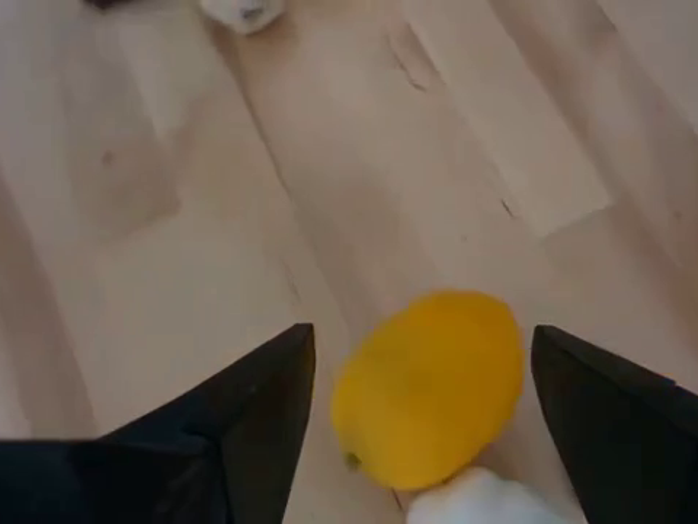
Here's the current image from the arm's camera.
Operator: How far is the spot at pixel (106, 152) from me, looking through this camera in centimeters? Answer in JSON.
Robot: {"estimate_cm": 23.8}
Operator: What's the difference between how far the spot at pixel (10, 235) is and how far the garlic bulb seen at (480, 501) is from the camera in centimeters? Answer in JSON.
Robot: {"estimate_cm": 8.7}
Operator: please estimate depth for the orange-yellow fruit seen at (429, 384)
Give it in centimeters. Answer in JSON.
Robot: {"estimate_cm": 14.3}
